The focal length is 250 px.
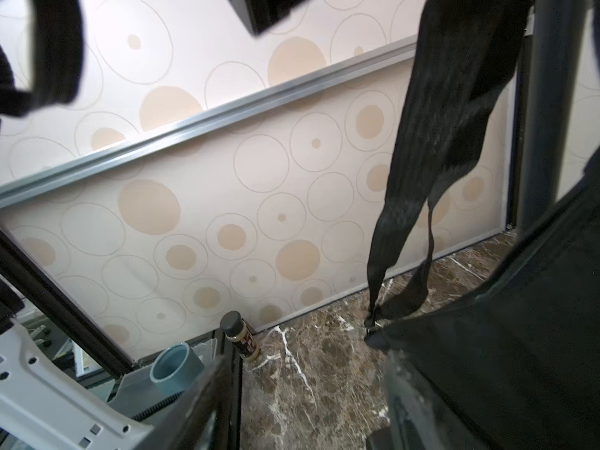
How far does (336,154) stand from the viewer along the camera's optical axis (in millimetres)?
497

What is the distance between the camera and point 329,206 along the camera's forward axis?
1.773ft

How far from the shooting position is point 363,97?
1.513 ft

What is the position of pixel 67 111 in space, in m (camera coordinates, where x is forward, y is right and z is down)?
(0.397, -0.357, -0.164)

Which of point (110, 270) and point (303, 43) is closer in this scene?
point (303, 43)

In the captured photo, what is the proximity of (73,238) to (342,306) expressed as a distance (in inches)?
21.31

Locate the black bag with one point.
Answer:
[533,311]

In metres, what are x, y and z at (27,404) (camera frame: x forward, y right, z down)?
(0.237, -0.247, 0.152)

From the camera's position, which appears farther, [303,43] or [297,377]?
[297,377]

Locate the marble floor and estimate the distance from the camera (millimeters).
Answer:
(300, 370), 470 millimeters

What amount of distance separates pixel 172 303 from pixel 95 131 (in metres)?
0.347

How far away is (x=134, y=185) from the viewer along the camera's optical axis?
18.04 inches

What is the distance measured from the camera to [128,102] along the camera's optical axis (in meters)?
0.405

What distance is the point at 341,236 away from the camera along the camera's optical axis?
57.8 centimetres

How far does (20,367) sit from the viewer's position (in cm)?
24.1

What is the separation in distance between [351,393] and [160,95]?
544 millimetres

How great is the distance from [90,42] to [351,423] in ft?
2.109

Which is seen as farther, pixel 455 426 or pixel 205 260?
pixel 205 260

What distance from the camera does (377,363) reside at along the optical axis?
43.3 cm
